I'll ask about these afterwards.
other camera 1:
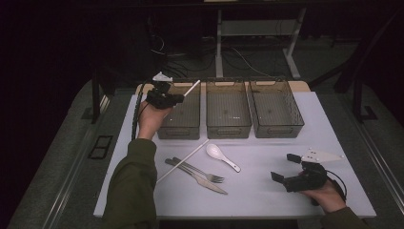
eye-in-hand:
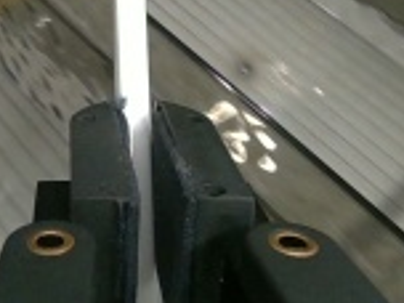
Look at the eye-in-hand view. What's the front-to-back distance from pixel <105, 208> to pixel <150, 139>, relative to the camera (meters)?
0.03 m
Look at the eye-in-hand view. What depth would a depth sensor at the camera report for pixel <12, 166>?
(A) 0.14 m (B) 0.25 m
B
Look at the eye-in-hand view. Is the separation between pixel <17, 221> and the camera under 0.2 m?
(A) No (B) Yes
A
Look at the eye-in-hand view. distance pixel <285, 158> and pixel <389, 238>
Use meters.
0.04 m
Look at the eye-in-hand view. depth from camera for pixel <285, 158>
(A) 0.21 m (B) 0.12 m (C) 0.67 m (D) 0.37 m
A
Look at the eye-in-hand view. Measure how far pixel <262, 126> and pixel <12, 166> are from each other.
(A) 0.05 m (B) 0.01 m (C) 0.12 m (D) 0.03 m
C
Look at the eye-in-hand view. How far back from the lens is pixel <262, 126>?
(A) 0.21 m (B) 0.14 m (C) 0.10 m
A
